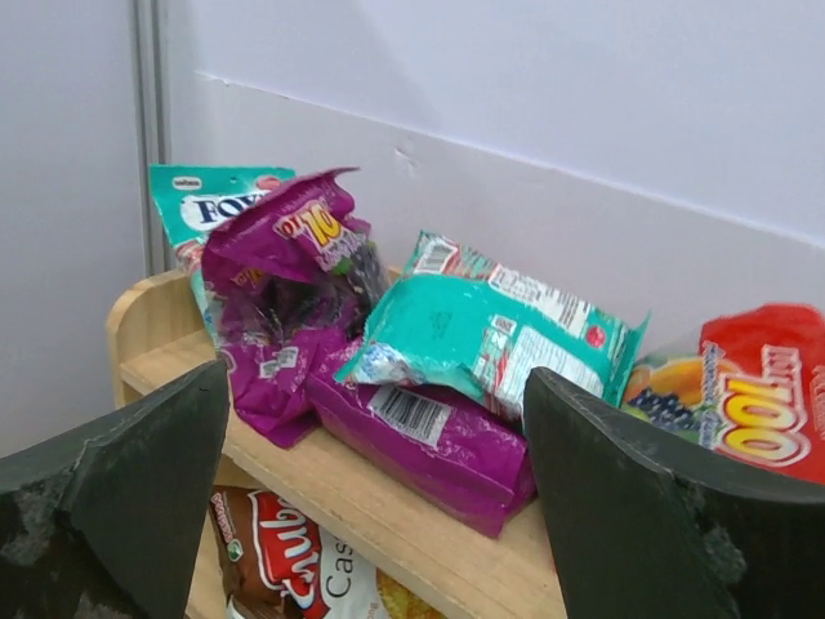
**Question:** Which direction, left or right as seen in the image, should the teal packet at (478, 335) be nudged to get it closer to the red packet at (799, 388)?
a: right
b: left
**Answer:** a

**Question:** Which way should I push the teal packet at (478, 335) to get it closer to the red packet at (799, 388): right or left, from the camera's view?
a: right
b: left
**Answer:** a

